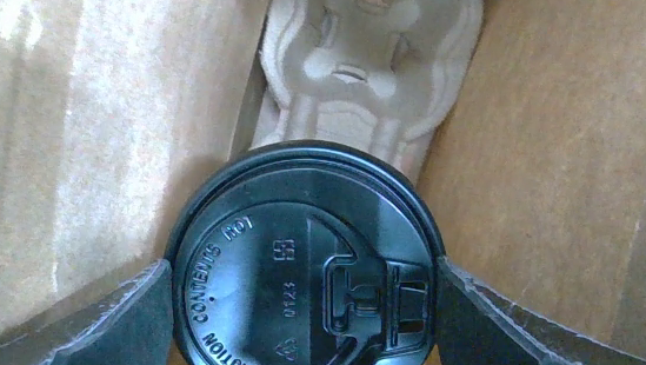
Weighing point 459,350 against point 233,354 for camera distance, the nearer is point 459,350.
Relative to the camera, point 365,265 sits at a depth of 13.9 cm.
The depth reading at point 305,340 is 14.1 cm.
